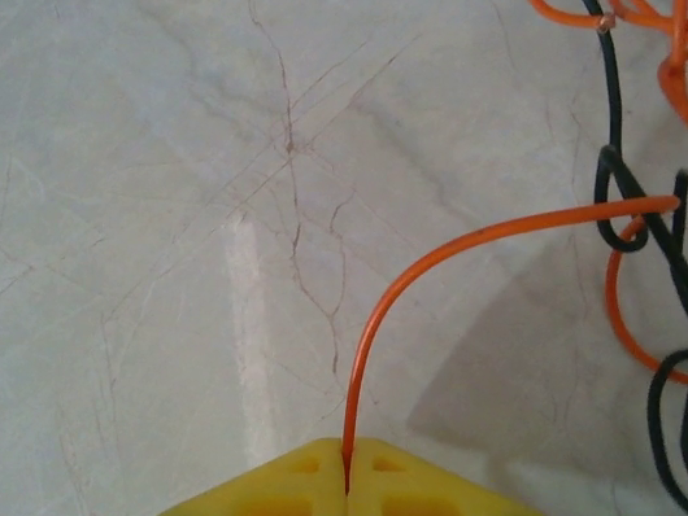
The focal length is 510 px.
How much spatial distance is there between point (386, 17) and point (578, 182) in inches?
2.22

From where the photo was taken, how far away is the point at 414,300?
0.103 meters

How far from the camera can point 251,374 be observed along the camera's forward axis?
10.9cm

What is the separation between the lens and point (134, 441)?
113 millimetres

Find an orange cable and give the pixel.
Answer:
(448, 252)

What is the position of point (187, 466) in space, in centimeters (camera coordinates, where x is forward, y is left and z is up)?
(10.8, 3.4, -4.5)

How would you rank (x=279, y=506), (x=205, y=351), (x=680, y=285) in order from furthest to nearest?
(x=205, y=351), (x=680, y=285), (x=279, y=506)

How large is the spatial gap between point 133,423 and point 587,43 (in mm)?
127

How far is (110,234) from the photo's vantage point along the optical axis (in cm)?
12.5

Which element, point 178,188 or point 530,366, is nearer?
point 530,366

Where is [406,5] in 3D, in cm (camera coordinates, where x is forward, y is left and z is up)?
(11.6, -1.4, 5.7)

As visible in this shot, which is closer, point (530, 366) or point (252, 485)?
point (252, 485)

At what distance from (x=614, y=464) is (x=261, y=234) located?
83mm

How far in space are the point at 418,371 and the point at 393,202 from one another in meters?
0.035

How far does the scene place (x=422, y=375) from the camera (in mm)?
100

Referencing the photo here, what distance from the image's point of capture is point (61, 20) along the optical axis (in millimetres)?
143

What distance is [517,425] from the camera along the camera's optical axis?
94mm

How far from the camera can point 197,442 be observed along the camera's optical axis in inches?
4.28
